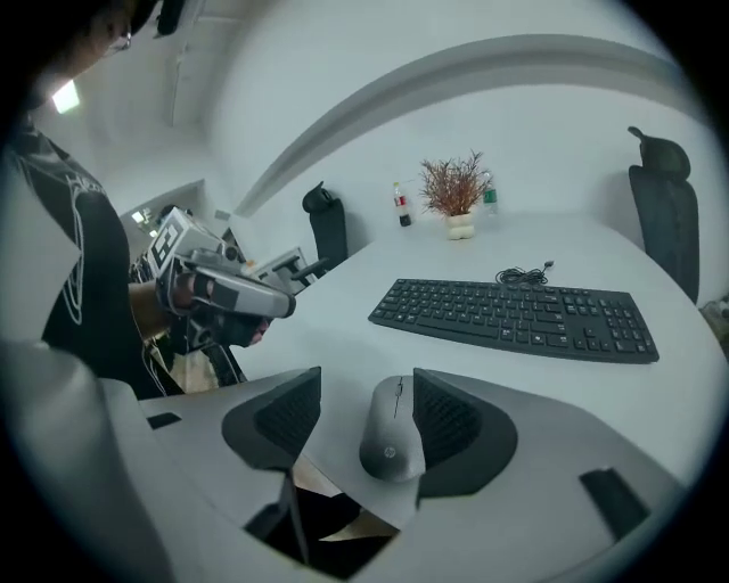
[request] Does the camera see pixel 330,435 at a greater distance than pixel 318,185? Return a boolean.
[reply] False
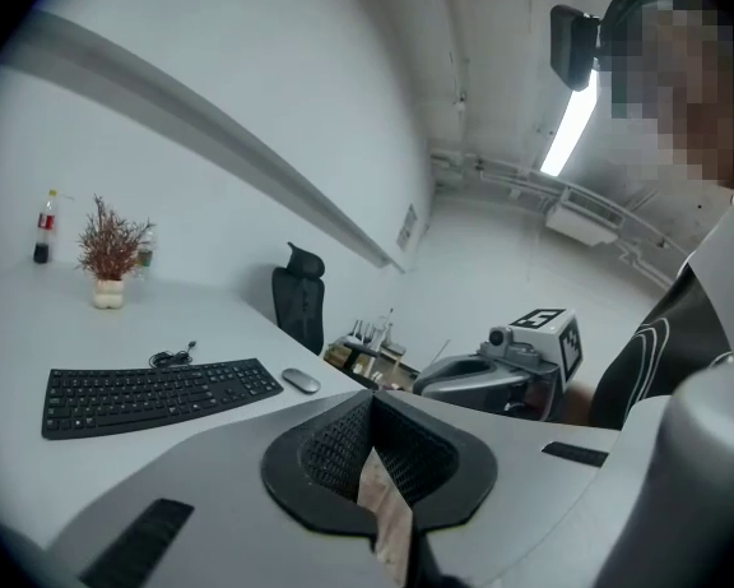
[request] Does the camera see pixel 382,320 at a greater distance than pixel 396,359? Return a boolean.
[reply] True
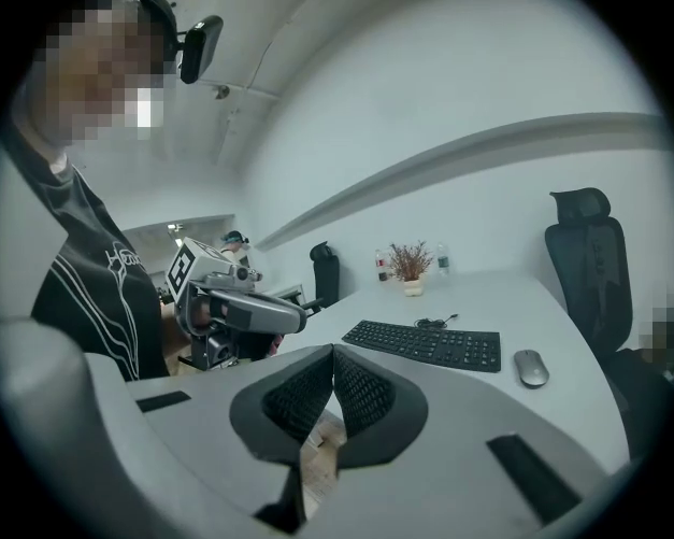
[request] Does the camera see pixel 211,274 at a greater distance than pixel 348,215? Return a boolean.
[reply] False
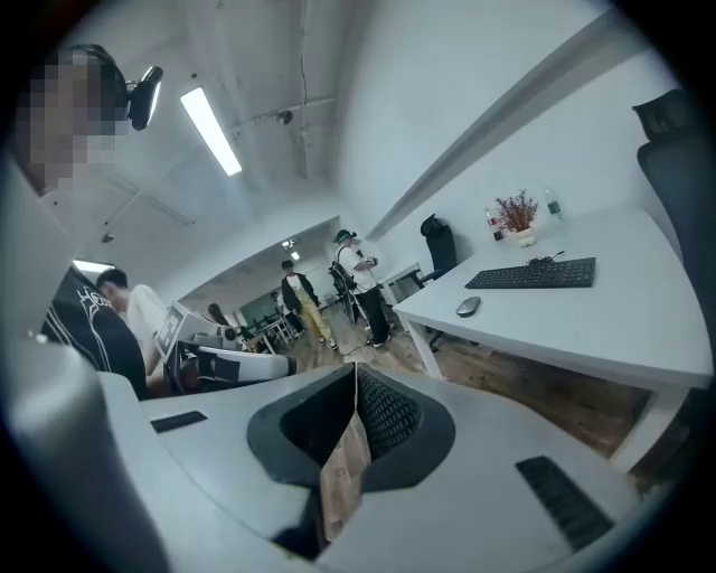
[request] Does the camera see pixel 310,240 at a greater distance than pixel 472,222? Return a boolean.
[reply] True
